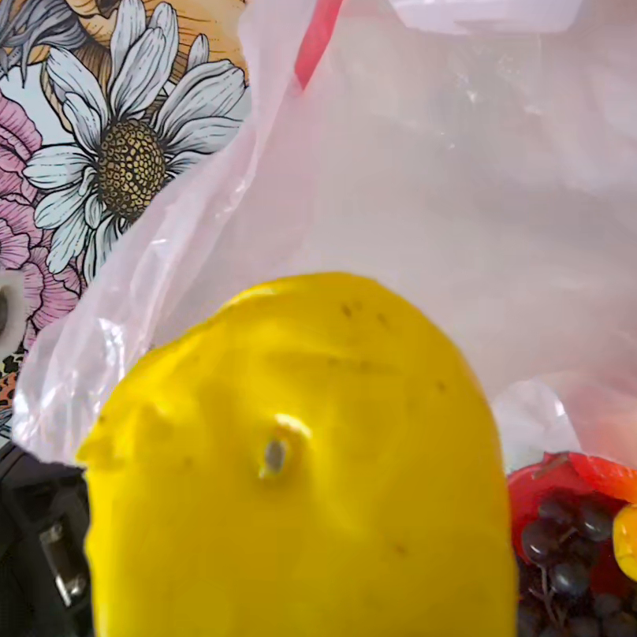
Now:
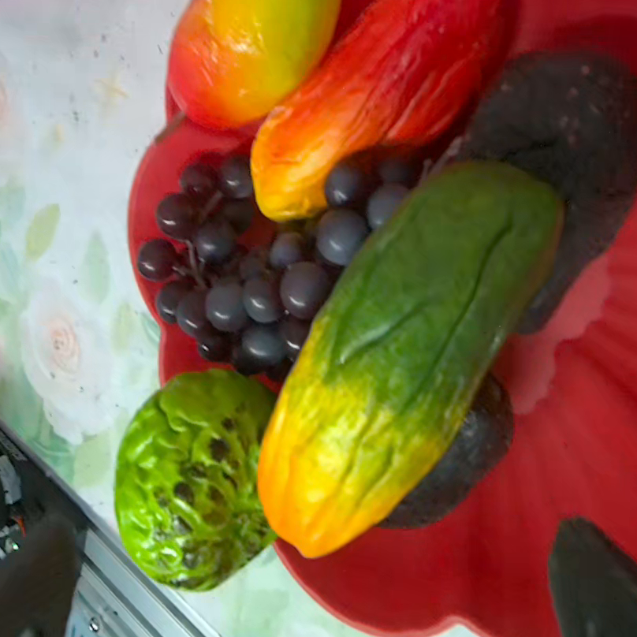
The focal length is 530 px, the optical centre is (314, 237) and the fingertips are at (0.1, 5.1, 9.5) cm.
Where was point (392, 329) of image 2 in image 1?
out of view
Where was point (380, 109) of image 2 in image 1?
out of view
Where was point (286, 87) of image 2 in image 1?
out of view
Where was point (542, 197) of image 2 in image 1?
out of view
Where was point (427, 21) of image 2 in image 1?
out of view
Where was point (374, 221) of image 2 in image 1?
out of view
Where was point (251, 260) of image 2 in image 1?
[617, 622]
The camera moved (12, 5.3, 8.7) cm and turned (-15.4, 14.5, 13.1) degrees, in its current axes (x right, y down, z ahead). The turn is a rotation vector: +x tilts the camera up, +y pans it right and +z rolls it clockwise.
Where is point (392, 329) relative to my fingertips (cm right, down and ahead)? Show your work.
Match in image 1: out of view, so can't triangulate
Depth ≈ 13.6 cm
Right of the camera ≈ 2.0 cm
Down from the camera ≈ 2.2 cm
Offset = (right, down, depth) - fingertips = (2.0, 2.2, 13.6) - (0.1, 5.1, 9.5) = (1.9, -2.9, 4.1) cm
Would closing now pinch that exact spot? no
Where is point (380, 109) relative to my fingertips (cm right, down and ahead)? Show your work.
Match in image 1: out of view, so can't triangulate
Depth ≈ 17.6 cm
Right of the camera ≈ 2.2 cm
Down from the camera ≈ -4.0 cm
Offset = (right, down, depth) - fingertips = (2.2, -4.0, 17.6) - (0.1, 5.1, 9.5) = (2.1, -9.1, 8.1) cm
Would closing now pinch that exact spot? no
